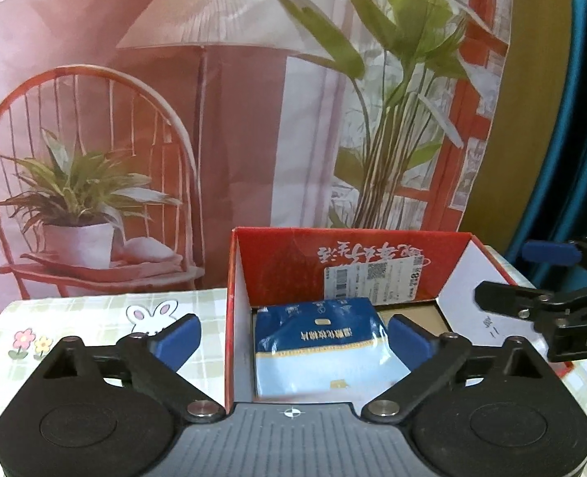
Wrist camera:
| pixel [285, 232] distance from pixel [371, 83] (mm) | 258 |
| pixel [371, 83] depth (from camera) (mm) | 392 |
| Euclidean pixel [214, 346]–pixel [45, 209] (mm) | 363 |
| nearer the camera, pixel [241, 138] or pixel [469, 166] | pixel [241, 138] |
| range to pixel [45, 209] (mm) | 381 |
